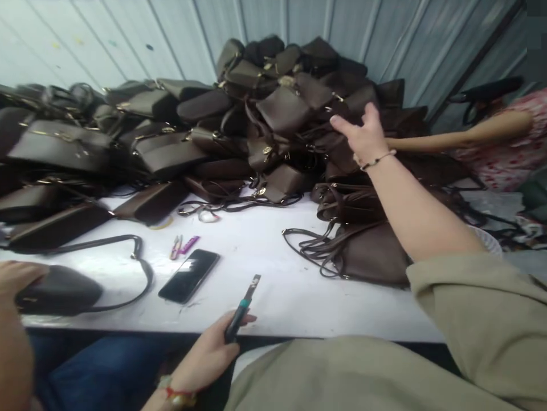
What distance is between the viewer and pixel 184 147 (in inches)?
28.48

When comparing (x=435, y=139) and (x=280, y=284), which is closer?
(x=280, y=284)

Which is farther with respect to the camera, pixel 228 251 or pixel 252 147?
pixel 252 147

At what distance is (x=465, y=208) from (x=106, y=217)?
1183 millimetres

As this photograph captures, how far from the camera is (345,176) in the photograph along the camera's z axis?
1.803 ft

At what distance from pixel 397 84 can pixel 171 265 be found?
54.39 inches

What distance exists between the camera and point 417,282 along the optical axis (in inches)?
8.83

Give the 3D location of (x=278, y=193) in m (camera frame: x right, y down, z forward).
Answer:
(0.022, -0.060, 0.661)

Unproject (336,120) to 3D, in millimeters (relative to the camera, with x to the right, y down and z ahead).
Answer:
(107, -192, 297)

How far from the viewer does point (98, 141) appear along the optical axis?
680 mm

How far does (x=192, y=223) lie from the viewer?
25.54 inches

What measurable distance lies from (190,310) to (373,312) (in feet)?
1.37

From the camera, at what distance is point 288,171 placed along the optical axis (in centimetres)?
61.7

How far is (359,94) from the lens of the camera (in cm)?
65.8

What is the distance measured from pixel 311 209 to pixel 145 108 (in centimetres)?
80.0

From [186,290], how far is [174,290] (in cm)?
2.9

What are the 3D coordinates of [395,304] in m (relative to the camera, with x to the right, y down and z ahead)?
(0.269, 0.288, 0.368)

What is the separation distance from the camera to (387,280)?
406mm

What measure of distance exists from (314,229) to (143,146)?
71.8 cm

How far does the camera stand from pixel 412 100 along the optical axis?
1.13 m
